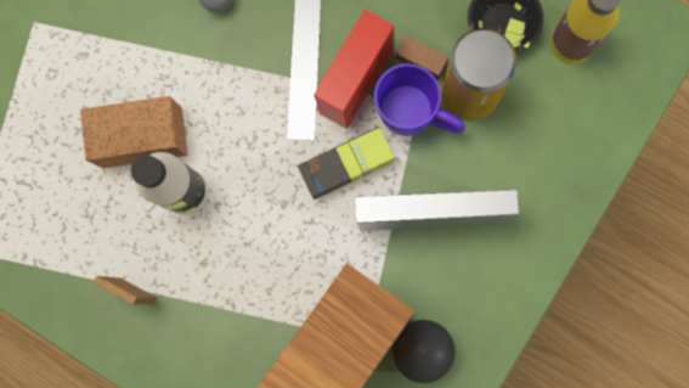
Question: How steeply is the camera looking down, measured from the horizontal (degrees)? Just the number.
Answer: 81

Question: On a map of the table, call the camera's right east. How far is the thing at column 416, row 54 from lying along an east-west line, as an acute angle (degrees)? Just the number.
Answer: 29

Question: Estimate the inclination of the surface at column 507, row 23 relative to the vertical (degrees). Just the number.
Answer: 90

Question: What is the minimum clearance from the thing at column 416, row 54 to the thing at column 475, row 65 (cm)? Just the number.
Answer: 0.7

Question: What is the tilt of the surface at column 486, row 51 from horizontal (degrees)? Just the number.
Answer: 0

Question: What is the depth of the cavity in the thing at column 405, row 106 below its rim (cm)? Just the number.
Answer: 5.7

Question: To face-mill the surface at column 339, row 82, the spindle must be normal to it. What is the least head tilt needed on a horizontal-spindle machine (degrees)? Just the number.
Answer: 90

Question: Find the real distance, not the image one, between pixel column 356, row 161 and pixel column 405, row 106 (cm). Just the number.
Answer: 8.8

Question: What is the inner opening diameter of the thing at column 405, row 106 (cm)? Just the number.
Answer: 6.6

